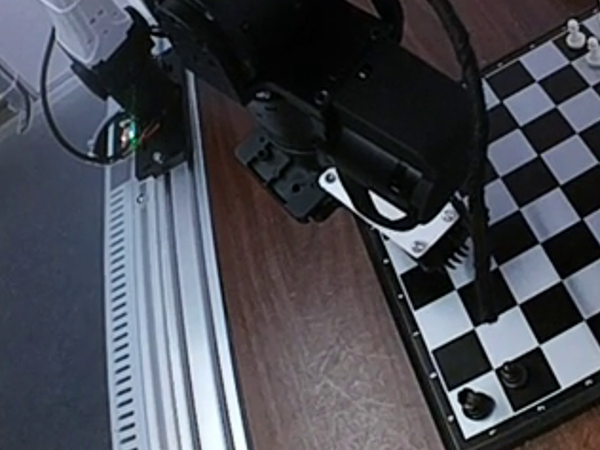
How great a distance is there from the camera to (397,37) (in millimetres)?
265

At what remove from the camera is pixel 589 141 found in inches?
16.40

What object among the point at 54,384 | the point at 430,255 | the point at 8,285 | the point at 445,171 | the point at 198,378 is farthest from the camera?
the point at 8,285

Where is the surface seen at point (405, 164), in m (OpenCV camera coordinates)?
(0.042, -0.024, 0.256)

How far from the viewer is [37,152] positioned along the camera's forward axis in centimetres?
81.4

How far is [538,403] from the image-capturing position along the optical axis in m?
0.351

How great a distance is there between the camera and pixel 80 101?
0.827 metres

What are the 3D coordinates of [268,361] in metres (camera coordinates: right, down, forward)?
(-0.024, 0.103, 0.480)

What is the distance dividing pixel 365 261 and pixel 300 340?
0.252 ft

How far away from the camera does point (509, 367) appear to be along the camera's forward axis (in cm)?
36.6

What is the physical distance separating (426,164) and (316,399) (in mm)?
253

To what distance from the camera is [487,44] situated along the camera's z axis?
531 mm

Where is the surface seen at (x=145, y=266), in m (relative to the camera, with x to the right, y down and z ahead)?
(-0.145, 0.041, 0.596)

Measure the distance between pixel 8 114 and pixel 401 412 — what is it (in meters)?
0.769

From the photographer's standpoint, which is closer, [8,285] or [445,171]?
[445,171]

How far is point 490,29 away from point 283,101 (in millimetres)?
347

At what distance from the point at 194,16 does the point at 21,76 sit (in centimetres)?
76.8

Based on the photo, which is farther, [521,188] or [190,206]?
[190,206]

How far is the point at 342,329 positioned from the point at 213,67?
0.881 feet

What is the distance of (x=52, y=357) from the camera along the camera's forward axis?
596 millimetres

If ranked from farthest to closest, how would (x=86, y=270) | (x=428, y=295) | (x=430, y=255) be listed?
(x=86, y=270) > (x=428, y=295) > (x=430, y=255)

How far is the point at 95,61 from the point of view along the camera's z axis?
1.879 ft

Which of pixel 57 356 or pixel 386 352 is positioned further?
pixel 57 356
